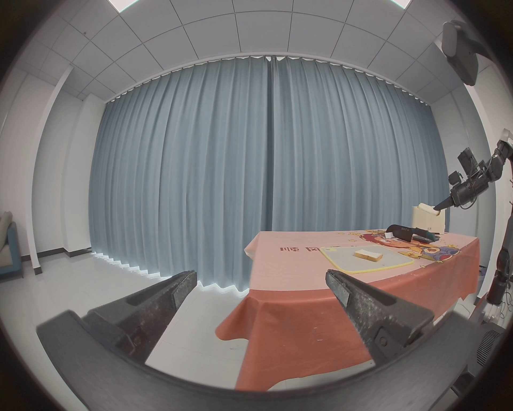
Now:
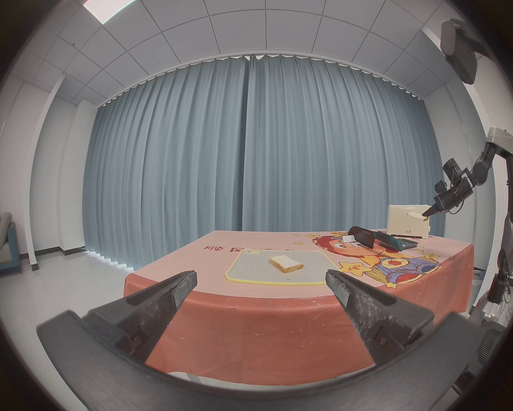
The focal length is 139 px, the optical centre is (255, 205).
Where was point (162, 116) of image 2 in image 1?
[180, 113]
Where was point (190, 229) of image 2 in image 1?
[215, 230]
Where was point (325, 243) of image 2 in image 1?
[372, 239]
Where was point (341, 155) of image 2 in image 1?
[361, 158]
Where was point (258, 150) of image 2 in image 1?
[285, 151]
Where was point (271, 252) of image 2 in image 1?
[344, 249]
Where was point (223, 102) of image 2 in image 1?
[247, 101]
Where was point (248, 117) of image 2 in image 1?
[275, 118]
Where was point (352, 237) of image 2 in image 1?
[391, 233]
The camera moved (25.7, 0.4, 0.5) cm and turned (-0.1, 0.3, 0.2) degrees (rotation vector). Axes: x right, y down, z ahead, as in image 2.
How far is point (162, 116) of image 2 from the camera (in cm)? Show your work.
Same point in image 1: (180, 113)
Lens distortion: too large to triangulate
Depth ≈ 132.4 cm
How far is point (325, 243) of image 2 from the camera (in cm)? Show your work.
Same point in image 1: (372, 239)
Lens distortion: too large to triangulate
Depth ≈ 50.3 cm
